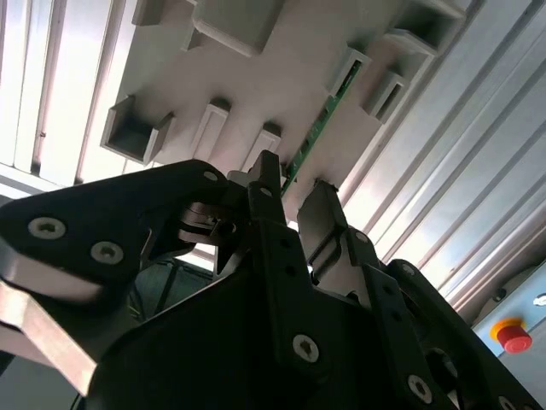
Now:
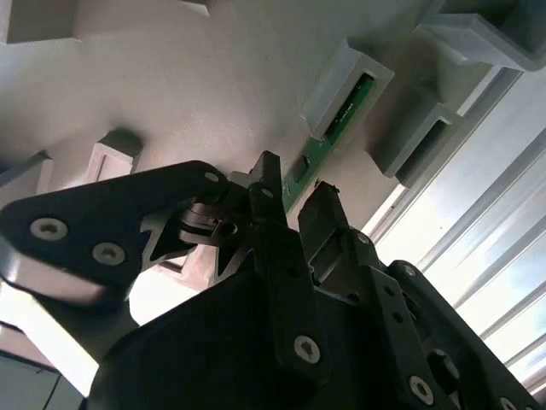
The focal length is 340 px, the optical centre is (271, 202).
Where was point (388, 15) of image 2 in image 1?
[368, 29]
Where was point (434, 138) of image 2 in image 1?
[396, 93]
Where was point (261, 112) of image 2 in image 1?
[300, 84]
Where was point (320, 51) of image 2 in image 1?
[332, 49]
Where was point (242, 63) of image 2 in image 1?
[290, 57]
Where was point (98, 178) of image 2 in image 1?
[207, 126]
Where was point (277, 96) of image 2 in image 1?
[309, 75]
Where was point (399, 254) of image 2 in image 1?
[385, 175]
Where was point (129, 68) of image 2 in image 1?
[228, 62]
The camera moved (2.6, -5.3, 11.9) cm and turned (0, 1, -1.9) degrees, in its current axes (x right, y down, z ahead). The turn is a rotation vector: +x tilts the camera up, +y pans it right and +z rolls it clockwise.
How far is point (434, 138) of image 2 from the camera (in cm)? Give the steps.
Match in image 1: (396, 93)
Lens distortion: small
With the camera's turn undone = (396, 93) rotated by (0, -1, 1.9) degrees = (393, 98)
Parallax in x = 393 - 434 = -41 px
Pixels from centre = 393 - 271 = 122 px
Depth = (focal length × move right - pixels from centre × move ahead) / parallax = (340 × 2.6 - 122 × 11.9) / (-41) = (884 - 1451.8) / (-41) = -567.8 / (-41) = 13.8 cm
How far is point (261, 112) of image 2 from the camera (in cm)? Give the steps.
Match in image 1: (300, 84)
Lens distortion: small
With the camera's turn undone = (300, 84) rotated by (0, -1, 1.9) degrees = (298, 85)
Parallax in x = 298 - 261 = 37 px
Pixels from centre = 298 - 271 = 27 px
Depth = (focal length × move right - pixels from centre × move ahead) / parallax = (340 × 2.6 - 27 × 11.9) / 37 = (884 - 321.3) / 37 = 562.7 / 37 = 15.2 cm
